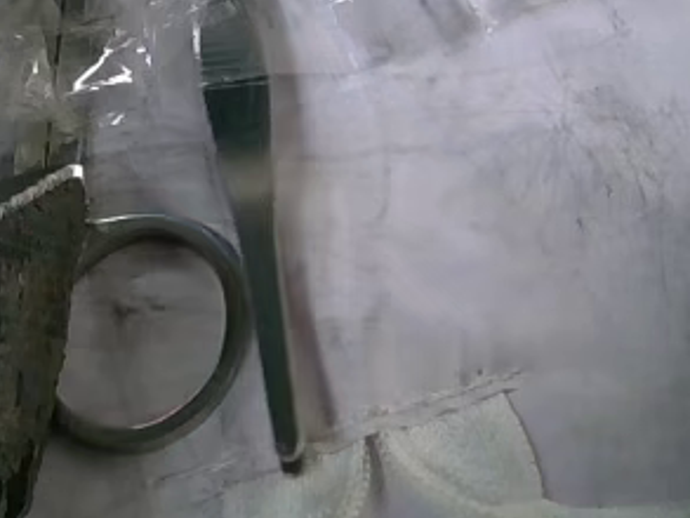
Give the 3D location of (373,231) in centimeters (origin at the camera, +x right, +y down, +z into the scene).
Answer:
(0.3, -0.3, 10.2)

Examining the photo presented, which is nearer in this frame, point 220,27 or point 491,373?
point 491,373

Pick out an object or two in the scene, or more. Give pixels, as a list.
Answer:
- ring-handled scissors (109, 260)

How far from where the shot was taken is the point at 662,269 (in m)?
0.098

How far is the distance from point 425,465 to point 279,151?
4.0cm

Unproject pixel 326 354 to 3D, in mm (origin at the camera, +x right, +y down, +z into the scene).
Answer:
(-2, 9, 96)

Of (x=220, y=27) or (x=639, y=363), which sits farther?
(x=220, y=27)

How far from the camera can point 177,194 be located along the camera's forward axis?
0.107 meters

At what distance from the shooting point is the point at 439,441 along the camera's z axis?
9.0 cm

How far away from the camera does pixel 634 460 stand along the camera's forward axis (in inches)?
3.55

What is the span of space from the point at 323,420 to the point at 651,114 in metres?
0.052

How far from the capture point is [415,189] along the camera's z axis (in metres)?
0.104

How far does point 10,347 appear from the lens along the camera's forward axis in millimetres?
81

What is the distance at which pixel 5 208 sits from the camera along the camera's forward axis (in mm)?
83

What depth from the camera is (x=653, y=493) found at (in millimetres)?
90

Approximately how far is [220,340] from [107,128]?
0.031 meters

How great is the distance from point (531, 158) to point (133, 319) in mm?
47
